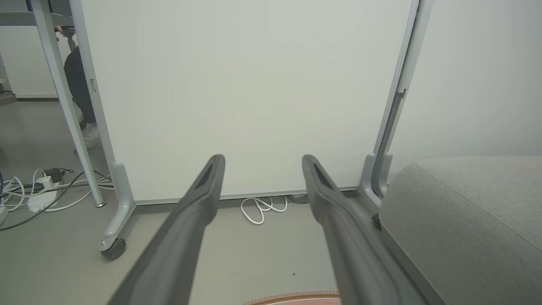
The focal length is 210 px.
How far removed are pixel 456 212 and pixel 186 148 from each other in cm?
75.2

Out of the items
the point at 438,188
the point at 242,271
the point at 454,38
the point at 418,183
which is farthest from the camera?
the point at 454,38

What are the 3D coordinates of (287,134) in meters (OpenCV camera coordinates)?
(0.061, -0.039, 0.749)

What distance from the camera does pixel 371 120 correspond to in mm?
785

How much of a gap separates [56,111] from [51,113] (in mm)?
60

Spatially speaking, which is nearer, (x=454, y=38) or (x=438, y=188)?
(x=438, y=188)

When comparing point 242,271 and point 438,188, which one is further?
point 242,271

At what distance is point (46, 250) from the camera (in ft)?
2.03

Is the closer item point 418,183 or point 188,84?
point 418,183

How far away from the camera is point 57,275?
551 mm

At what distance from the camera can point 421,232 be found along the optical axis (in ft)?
1.64

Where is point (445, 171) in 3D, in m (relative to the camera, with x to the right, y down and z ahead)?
(0.445, 0.067, 0.511)

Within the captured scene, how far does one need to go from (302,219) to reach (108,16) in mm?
893

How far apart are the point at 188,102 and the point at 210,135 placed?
127 mm

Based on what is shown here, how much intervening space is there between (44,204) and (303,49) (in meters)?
1.17

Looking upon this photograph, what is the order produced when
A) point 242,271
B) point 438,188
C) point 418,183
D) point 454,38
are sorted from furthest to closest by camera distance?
point 454,38 → point 242,271 → point 418,183 → point 438,188

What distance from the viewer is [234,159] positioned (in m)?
0.75

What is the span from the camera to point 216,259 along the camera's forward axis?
0.64 metres

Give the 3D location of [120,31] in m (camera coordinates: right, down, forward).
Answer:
(-0.406, -0.307, 0.541)

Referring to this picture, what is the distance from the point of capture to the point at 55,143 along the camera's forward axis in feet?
4.31

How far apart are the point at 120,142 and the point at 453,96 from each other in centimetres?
123.6

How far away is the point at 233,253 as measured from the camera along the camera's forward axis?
2.178ft

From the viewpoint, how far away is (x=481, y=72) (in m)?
0.76
